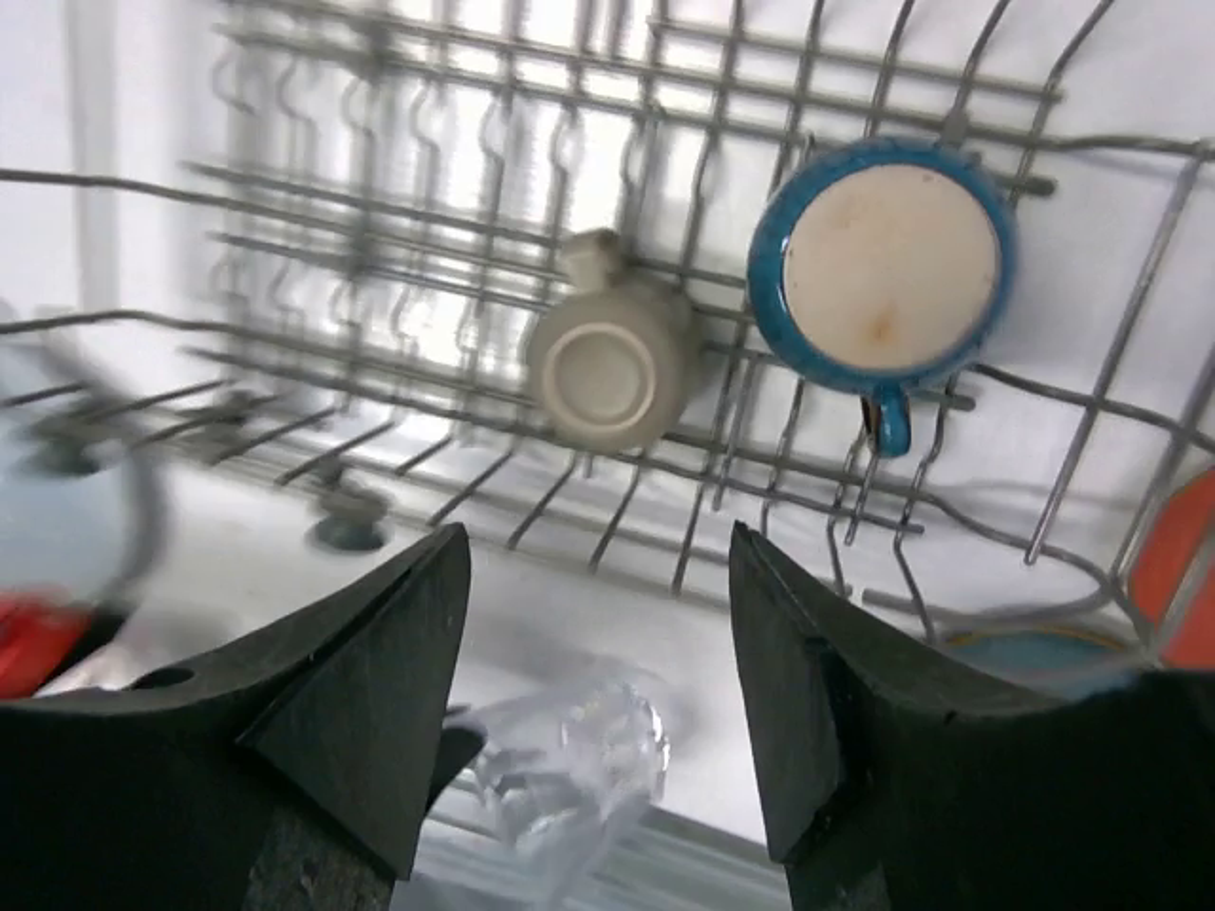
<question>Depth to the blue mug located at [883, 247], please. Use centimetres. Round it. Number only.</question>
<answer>22</answer>
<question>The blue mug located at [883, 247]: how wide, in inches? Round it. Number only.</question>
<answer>3</answer>
